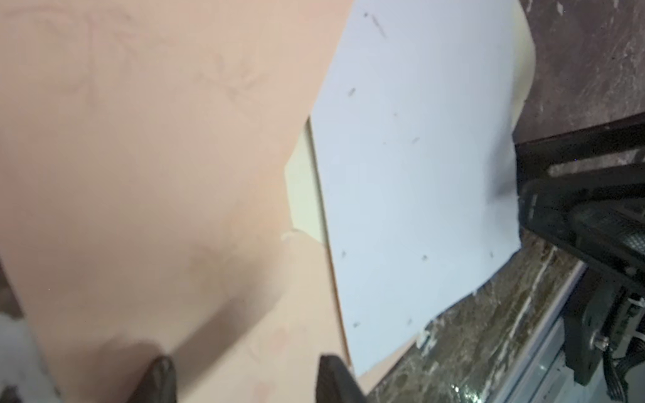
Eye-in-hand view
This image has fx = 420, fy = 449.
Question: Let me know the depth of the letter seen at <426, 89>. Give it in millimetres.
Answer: 136 mm

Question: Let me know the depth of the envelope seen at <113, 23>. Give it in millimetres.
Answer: 68 mm

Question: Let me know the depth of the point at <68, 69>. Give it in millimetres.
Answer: 65 mm

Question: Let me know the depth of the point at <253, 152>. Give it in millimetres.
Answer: 98 mm

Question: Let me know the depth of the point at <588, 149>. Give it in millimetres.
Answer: 177 mm

